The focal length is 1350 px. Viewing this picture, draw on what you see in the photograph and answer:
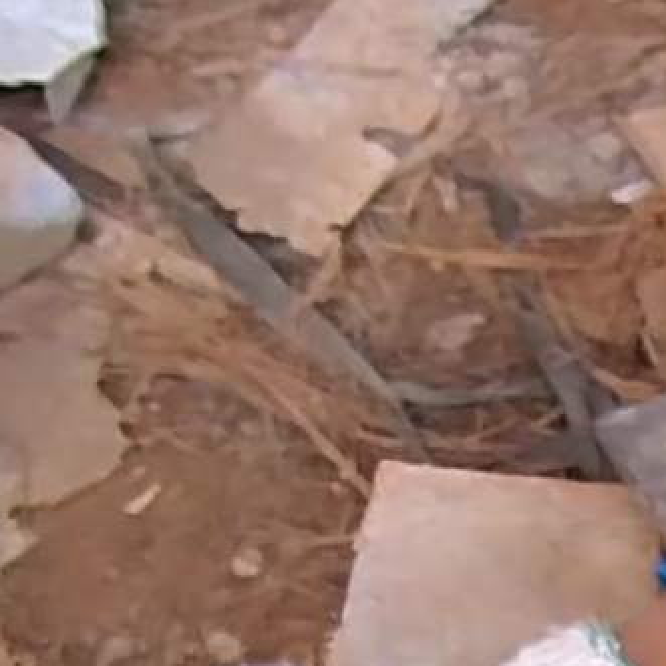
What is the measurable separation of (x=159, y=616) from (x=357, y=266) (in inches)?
7.01

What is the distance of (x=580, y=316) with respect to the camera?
544 millimetres

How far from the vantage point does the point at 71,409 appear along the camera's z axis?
53.5 centimetres

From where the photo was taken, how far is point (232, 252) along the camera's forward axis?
57.2 cm

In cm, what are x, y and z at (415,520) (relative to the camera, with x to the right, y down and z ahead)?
(3.0, 6.7, 48.3)

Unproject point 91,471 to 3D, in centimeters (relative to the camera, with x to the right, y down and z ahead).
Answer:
(-9.1, 5.3, 51.9)

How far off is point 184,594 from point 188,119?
251 millimetres

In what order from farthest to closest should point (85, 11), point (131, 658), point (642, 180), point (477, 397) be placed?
point (85, 11) > point (642, 180) > point (477, 397) > point (131, 658)

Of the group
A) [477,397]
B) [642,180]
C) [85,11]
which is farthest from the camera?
[85,11]

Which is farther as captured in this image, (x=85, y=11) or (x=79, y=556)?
(x=85, y=11)

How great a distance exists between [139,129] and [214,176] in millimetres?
48

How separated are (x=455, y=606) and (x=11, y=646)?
15.3cm

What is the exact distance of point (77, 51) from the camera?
0.640 meters

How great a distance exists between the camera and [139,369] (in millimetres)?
545

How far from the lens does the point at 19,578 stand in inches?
19.26

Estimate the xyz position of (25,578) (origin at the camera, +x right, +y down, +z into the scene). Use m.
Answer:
(-0.109, 0.087, 0.489)

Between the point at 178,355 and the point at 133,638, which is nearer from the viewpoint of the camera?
the point at 133,638

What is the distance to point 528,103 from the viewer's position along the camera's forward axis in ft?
2.098

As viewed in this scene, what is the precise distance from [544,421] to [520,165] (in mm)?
150

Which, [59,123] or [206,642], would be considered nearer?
[206,642]

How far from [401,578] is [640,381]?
12.6 centimetres

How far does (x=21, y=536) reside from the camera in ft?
1.641

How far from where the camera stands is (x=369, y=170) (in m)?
0.608
